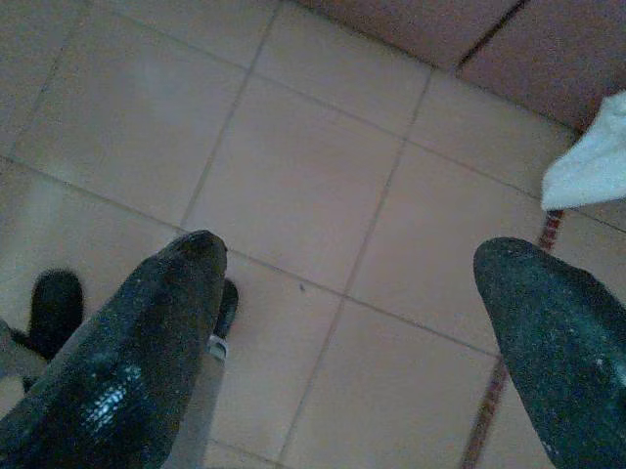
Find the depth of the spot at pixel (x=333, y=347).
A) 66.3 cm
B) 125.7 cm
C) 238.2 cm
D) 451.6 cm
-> A
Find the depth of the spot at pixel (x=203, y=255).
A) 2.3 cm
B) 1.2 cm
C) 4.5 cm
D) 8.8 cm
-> D
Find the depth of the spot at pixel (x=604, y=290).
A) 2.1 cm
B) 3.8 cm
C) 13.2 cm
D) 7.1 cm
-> D
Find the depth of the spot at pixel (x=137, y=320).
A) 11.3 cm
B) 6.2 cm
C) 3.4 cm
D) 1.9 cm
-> B
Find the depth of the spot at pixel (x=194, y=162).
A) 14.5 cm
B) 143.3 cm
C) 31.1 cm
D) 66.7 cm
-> D
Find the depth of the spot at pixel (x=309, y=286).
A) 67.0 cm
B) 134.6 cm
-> A
